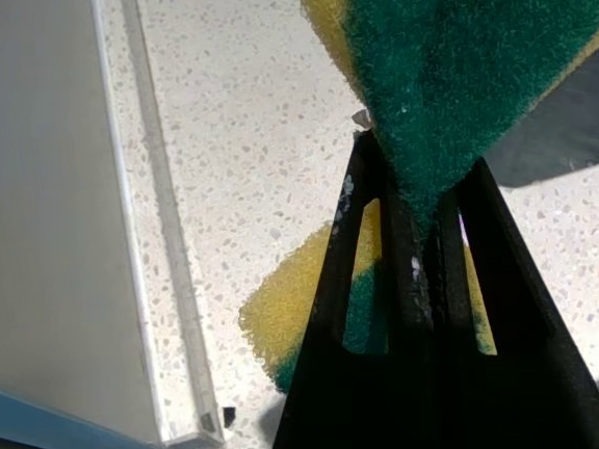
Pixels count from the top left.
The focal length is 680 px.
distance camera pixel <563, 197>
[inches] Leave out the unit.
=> 12.7
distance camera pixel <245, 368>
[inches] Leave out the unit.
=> 12.2
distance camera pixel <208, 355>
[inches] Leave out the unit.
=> 12.3
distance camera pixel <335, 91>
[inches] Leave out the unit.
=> 14.3
